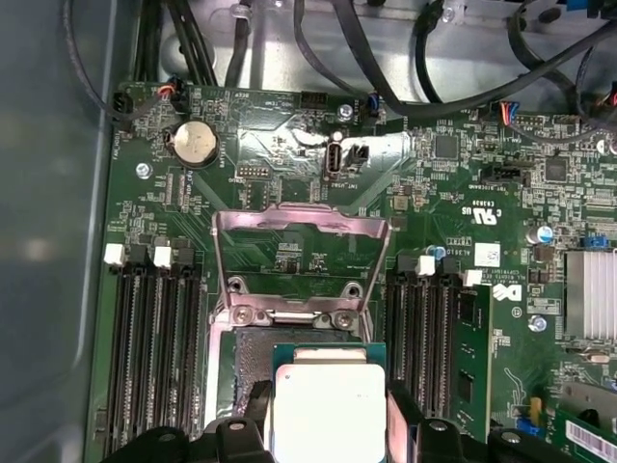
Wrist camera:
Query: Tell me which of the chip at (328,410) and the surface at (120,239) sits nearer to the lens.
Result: The chip at (328,410)
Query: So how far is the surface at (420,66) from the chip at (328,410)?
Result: Approx. 17.2 centimeters
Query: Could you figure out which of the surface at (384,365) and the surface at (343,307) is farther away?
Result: The surface at (343,307)
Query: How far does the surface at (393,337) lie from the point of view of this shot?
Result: Approx. 18.2 centimeters
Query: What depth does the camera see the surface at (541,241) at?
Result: Approx. 18.5 centimeters
